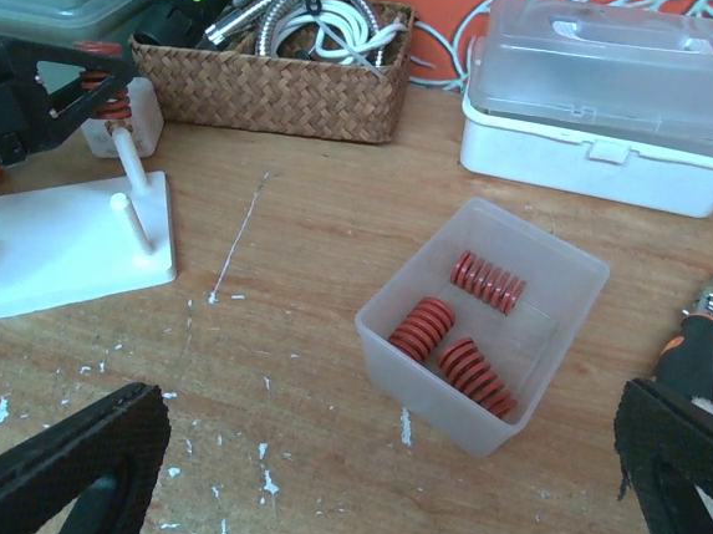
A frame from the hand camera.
**Question:** Give the along-axis distance from the fingertip plane to the plastic bin located at (x=524, y=342).
**Answer:** 0.216 metres along the approach axis.

**Question:** How much more forward travel do the fingers need to be level with the smaller red spring located at (x=474, y=274)?
**Answer:** 0.245 metres along the approach axis.

**Question:** Do we move right or left to line up with the plastic bin located at (x=524, y=342)?
**Answer:** Should be right.

**Question:** Whether the smaller red spring located at (x=474, y=274) is to the gripper's right.
**Answer:** yes

